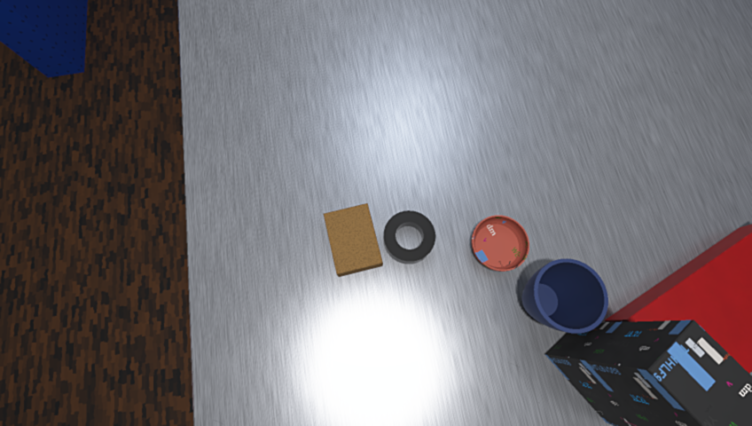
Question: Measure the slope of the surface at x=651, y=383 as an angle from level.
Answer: 90°

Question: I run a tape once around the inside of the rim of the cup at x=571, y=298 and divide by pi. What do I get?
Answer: 6.3 centimetres

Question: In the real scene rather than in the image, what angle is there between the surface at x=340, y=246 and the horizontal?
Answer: 0°

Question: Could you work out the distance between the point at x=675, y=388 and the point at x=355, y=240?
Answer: 29.6 centimetres

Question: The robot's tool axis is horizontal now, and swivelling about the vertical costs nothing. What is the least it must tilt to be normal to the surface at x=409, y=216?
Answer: 89°

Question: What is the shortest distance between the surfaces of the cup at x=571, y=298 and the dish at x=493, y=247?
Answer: 1.8 centimetres

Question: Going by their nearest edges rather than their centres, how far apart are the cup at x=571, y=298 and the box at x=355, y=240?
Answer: 15.2 centimetres

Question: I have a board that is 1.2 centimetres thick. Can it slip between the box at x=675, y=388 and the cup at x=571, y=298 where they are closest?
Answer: No

